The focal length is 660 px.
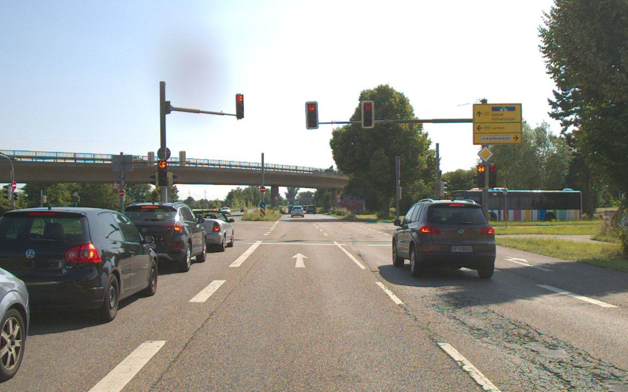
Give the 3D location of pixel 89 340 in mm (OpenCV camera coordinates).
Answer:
(-2564, 1569, 7427)

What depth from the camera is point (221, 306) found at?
9876 mm

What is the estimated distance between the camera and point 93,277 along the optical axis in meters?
8.18

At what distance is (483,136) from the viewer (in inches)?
1331

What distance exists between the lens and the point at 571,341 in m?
7.43

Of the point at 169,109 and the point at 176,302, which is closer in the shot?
the point at 176,302

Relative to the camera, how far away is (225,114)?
105 feet

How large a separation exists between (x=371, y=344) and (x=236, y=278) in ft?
22.5

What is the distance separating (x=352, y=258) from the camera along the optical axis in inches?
766

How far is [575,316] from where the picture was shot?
364 inches

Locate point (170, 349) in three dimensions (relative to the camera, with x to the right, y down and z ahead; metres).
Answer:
(-1.53, 1.57, 7.00)

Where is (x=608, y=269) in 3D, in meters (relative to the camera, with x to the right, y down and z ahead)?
(7.45, 1.78, 16.57)

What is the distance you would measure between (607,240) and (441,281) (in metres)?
11.0

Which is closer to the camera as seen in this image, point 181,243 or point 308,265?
point 181,243

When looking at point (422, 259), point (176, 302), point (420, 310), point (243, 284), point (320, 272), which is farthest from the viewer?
point (320, 272)

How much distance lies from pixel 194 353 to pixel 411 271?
31.4ft

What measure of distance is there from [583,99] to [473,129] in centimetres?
1252

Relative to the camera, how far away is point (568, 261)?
61.8 feet

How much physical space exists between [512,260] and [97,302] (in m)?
13.9

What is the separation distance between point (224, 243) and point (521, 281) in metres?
11.0

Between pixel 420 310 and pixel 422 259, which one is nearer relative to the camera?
pixel 420 310

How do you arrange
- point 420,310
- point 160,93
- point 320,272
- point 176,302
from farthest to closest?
point 160,93
point 320,272
point 176,302
point 420,310

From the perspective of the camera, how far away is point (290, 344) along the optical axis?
23.4 ft
